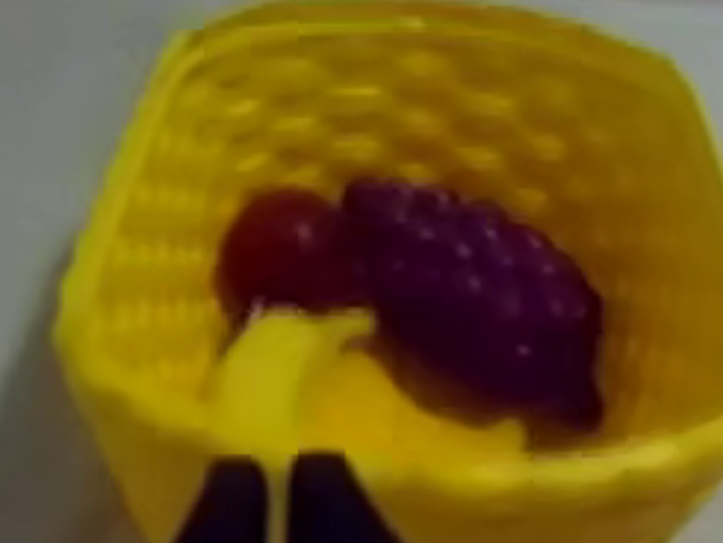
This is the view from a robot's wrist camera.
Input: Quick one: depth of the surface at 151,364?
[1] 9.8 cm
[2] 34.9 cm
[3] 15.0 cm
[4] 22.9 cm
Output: [2] 34.9 cm
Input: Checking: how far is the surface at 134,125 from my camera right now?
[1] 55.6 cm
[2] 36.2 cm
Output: [2] 36.2 cm
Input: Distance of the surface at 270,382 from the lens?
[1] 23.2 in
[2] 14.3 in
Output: [2] 14.3 in
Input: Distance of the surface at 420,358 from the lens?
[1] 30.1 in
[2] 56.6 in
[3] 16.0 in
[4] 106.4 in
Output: [3] 16.0 in
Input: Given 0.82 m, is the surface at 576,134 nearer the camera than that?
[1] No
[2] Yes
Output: [2] Yes
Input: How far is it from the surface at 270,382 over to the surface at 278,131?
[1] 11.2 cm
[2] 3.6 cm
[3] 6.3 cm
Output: [1] 11.2 cm
